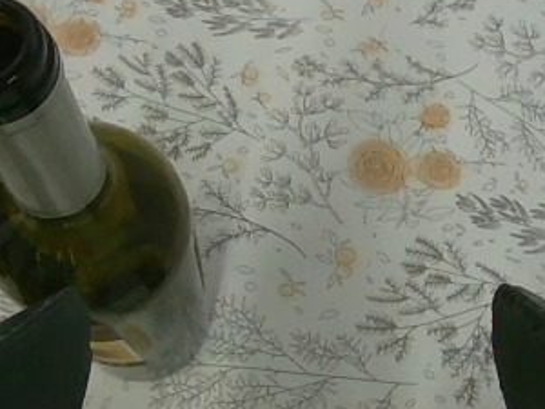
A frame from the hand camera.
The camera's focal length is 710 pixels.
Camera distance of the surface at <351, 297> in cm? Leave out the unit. 43.5
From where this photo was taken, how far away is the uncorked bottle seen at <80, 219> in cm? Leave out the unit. 21.4
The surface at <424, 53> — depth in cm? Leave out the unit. 50.0
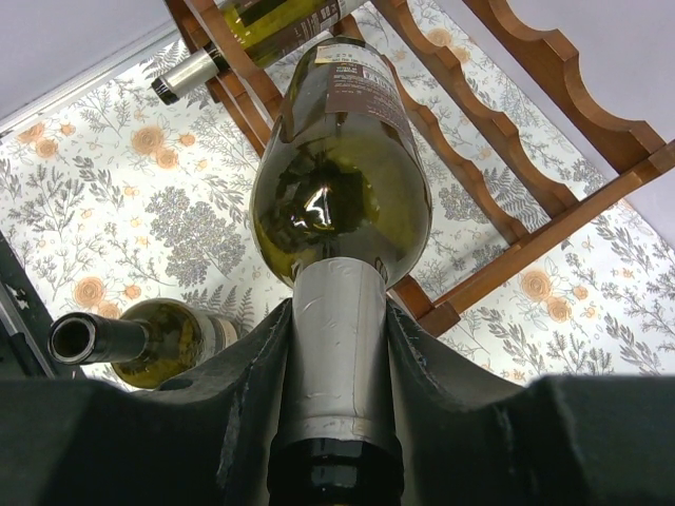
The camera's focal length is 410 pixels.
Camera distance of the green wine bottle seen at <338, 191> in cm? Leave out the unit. 13.9
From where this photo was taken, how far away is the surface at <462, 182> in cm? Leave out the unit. 55.6
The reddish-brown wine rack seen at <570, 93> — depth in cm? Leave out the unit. 32.0
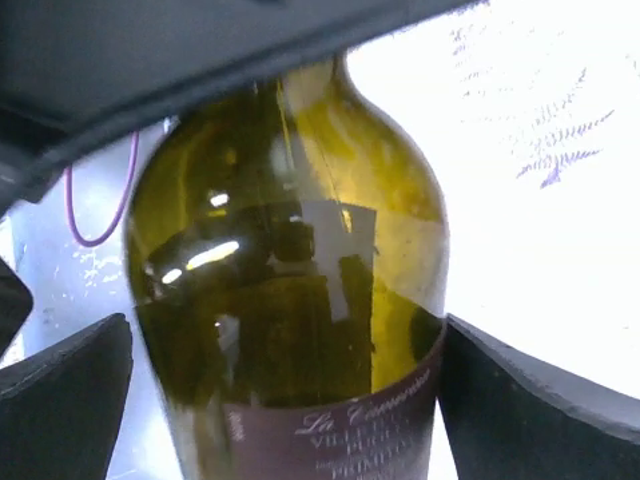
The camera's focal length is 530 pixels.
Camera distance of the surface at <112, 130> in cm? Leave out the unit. 7.7
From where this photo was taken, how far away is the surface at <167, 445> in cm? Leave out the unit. 54.7
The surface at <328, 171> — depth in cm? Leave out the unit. 9.4
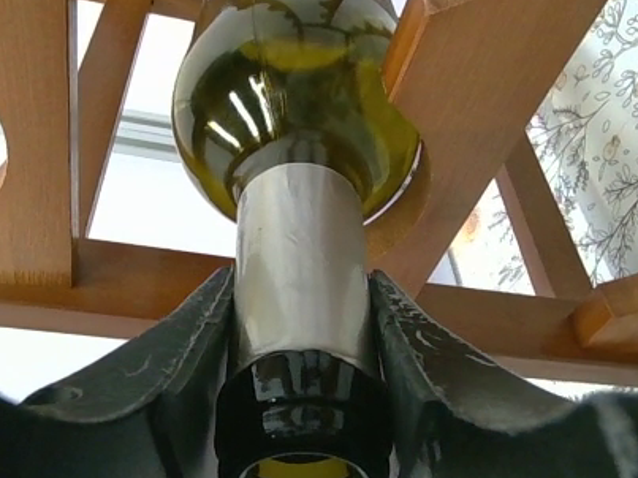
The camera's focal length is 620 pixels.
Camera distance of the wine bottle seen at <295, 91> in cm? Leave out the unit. 15.2
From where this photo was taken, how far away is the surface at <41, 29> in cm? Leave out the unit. 12.3
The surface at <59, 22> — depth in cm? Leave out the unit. 12.3
